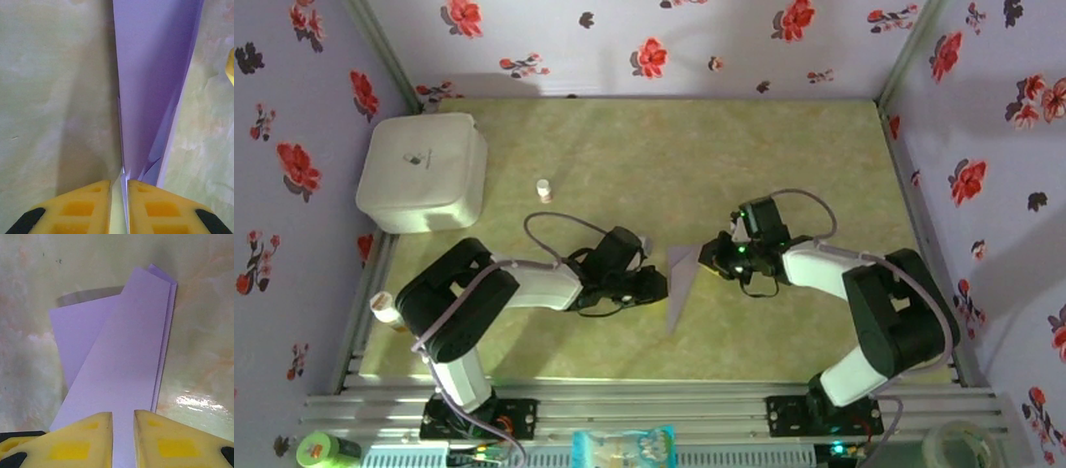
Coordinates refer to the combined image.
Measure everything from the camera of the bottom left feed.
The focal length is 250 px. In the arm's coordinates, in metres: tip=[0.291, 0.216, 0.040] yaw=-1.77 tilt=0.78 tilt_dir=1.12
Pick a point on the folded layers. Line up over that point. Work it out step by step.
Folded layers: at (122, 343)
Spot straight below the gripper: (164, 393)
Error right in the picture ≈ -0.023 m
Error up in the picture ≈ 0.019 m
Picture right, in the arm's axes = (cos(yaw), sin(yaw)) = (cos(-1.77), sin(-1.77)) = (-0.198, -0.980)
Picture up, in the arm's axes = (-sin(yaw), cos(yaw)) = (0.980, -0.198)
Move = error right × picture right + error up × picture up = -0.023 × (-0.198, -0.980) + 0.019 × (0.980, -0.198) = (0.023, 0.019) m
New position = tip + move = (0.291, 0.216) + (0.023, 0.019) = (0.314, 0.235) m
Length of the move = √(0.023² + 0.019²) = 0.030 m
Lined up before the move (within 0.02 m)? 0.030 ≥ 0.02, so no
